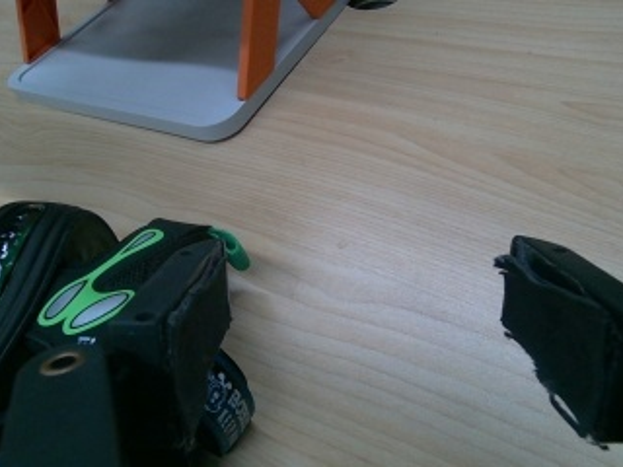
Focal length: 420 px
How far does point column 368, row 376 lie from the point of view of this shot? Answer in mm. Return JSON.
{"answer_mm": 178}
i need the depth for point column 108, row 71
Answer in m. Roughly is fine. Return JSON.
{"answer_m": 0.35}
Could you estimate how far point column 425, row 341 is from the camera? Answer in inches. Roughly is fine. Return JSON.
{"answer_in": 7}
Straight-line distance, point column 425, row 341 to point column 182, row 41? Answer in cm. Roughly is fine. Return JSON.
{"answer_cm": 31}
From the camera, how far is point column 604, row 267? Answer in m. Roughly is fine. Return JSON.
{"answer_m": 0.19}
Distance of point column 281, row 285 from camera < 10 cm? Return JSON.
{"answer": false}
